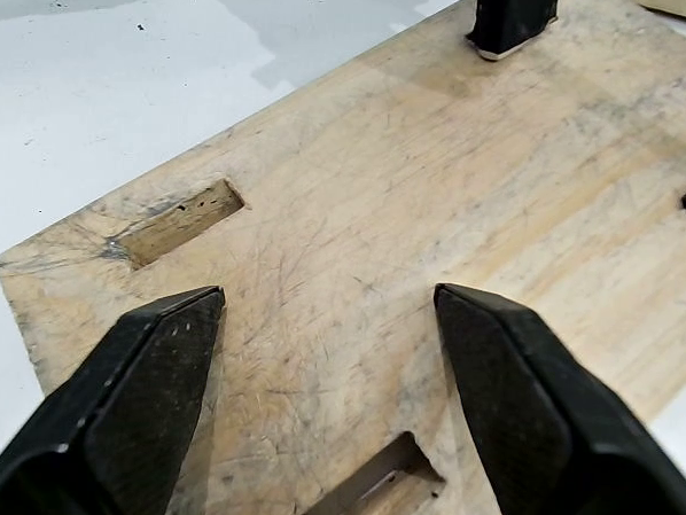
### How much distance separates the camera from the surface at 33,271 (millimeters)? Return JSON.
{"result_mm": 101}

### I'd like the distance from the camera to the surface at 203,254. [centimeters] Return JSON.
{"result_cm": 10.7}

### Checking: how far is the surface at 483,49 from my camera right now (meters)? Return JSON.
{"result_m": 0.142}

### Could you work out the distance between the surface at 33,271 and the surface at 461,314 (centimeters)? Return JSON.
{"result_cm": 12.3}

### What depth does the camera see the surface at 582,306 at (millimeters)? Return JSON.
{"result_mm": 102}

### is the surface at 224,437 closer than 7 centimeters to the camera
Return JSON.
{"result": false}

